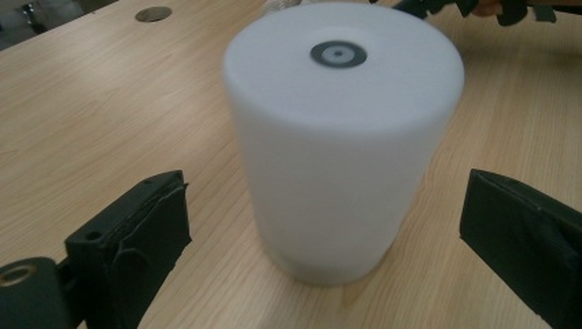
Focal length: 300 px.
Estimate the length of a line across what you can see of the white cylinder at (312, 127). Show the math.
Actual size ≈ 8.1 cm
Opposite edges: (226, 88), (422, 177)
Size in the image = √((422 - 226)² + (177 - 88)²) = 215 px
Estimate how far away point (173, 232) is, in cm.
8.2
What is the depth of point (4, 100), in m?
0.289
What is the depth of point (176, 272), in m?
0.177
